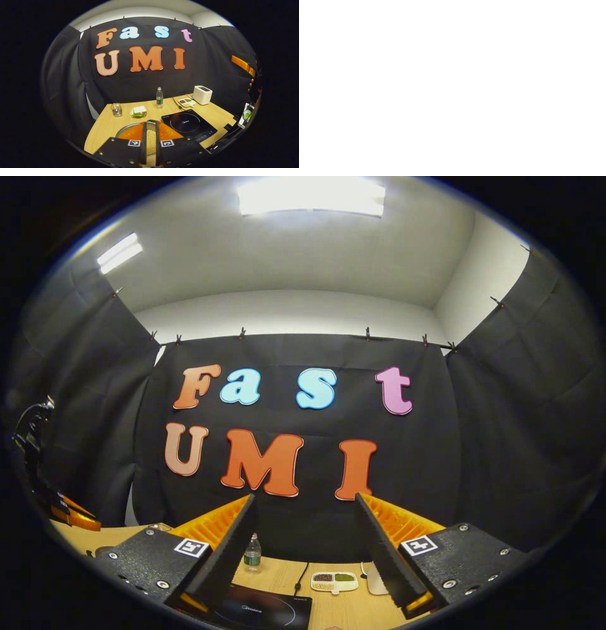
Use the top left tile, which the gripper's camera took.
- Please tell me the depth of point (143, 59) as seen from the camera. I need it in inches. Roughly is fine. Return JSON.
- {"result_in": 28}
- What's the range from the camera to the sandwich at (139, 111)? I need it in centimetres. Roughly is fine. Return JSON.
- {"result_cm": 53}
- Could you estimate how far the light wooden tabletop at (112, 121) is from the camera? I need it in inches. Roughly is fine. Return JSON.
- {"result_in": 18}
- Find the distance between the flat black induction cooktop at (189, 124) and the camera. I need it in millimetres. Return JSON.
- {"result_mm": 329}
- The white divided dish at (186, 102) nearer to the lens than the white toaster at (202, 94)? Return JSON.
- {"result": false}
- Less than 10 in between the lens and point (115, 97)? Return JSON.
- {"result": false}
